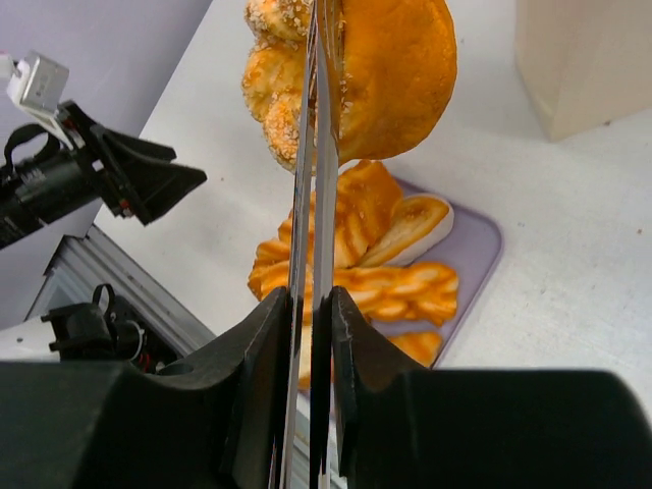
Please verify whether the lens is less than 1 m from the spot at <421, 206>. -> Yes
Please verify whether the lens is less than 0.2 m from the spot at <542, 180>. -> No
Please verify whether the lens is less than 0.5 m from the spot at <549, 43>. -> Yes
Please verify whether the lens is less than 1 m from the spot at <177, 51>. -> Yes
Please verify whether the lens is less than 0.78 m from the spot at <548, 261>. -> Yes
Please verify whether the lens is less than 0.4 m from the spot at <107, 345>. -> No
